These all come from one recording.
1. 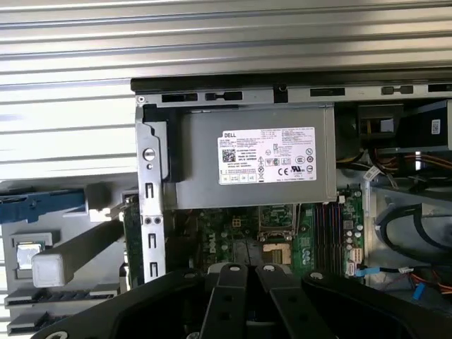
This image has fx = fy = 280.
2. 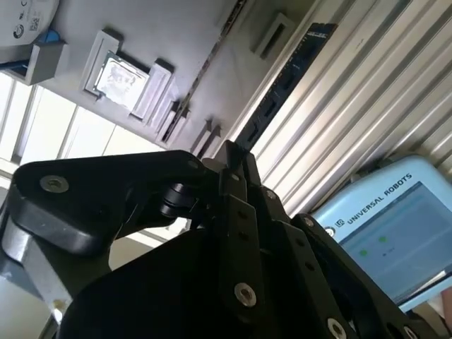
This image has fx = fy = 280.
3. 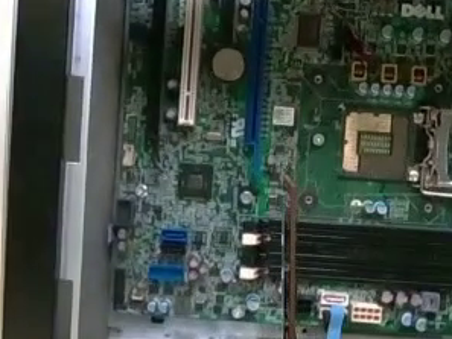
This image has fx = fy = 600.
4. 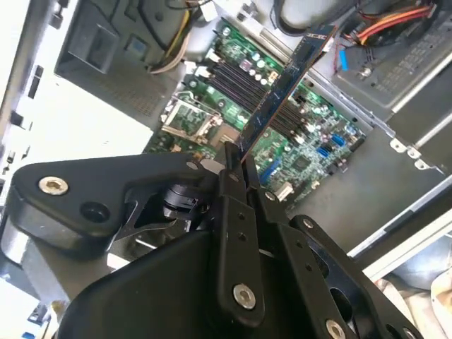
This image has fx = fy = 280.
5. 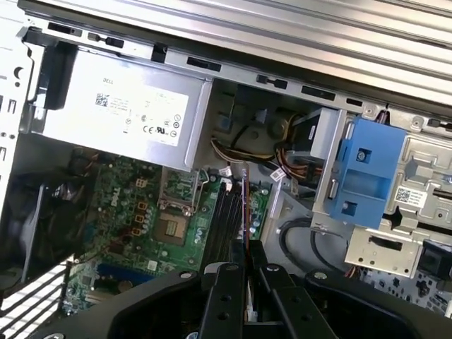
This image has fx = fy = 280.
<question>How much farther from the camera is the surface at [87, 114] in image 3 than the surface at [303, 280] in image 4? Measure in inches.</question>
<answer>6.2</answer>
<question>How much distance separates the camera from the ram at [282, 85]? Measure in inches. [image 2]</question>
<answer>5.4</answer>
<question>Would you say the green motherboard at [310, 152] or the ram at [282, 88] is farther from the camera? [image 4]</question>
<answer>green motherboard</answer>
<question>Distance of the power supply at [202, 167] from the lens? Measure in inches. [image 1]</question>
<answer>8.7</answer>
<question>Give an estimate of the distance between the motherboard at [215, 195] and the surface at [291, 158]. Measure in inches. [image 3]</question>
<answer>2.1</answer>
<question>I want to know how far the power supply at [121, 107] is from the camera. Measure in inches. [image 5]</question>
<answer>9.0</answer>
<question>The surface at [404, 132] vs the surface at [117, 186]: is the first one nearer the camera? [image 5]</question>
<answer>Yes.</answer>
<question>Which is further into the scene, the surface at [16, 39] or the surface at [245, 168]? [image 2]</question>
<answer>surface at [16, 39]</answer>
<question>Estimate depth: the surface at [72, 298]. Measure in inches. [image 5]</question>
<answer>15.4</answer>
